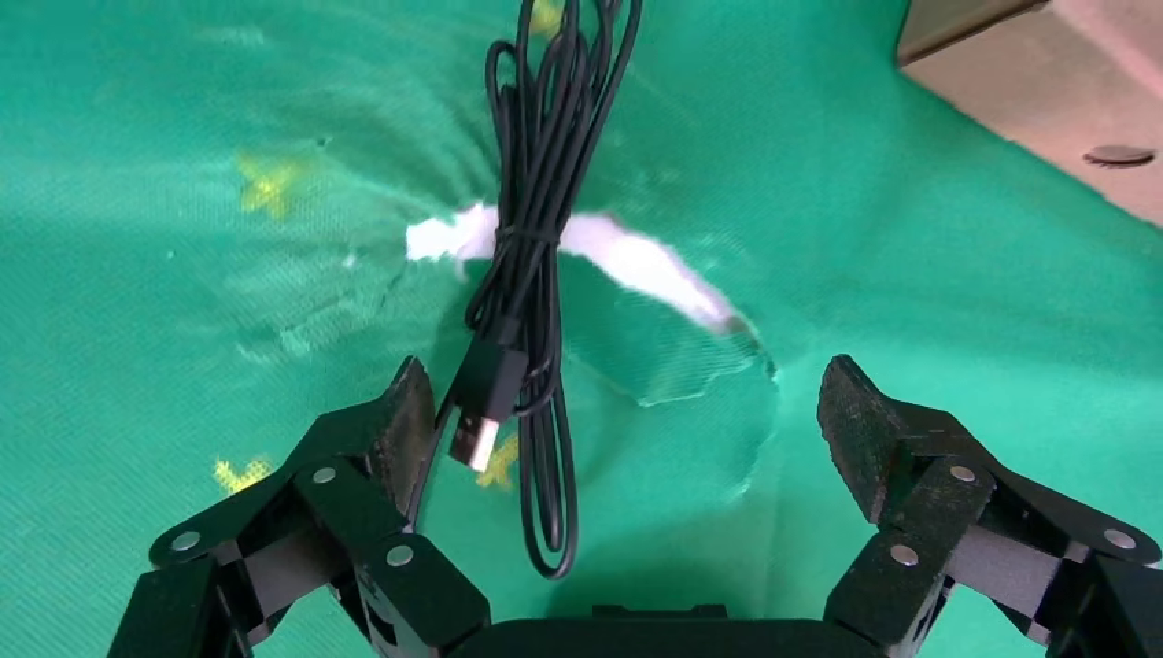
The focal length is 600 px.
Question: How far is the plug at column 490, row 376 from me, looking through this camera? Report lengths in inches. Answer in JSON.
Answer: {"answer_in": 5.5}

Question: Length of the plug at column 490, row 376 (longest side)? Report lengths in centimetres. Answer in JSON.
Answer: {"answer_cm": 2.9}

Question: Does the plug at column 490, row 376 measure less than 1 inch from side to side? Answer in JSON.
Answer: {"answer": true}

